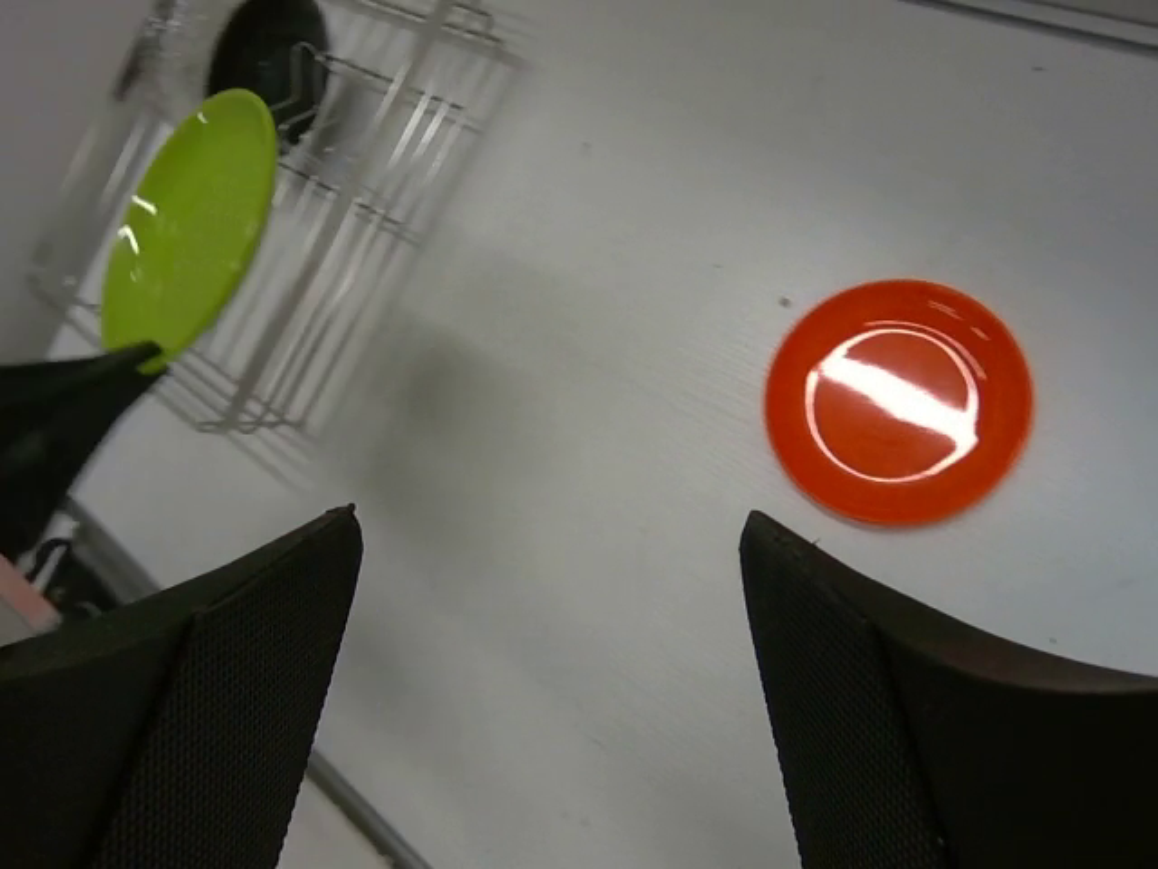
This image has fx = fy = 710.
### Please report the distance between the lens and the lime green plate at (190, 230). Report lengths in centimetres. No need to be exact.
The camera is separated from the lime green plate at (190, 230) by 37 cm.

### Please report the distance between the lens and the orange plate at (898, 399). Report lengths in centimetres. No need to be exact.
The camera is separated from the orange plate at (898, 399) by 44 cm.

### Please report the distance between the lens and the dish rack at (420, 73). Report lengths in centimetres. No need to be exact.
The camera is separated from the dish rack at (420, 73) by 63 cm.

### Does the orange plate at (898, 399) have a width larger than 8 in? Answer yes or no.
No.

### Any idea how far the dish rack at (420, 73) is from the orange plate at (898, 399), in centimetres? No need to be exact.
distance from the dish rack at (420, 73) to the orange plate at (898, 399) is roughly 50 cm

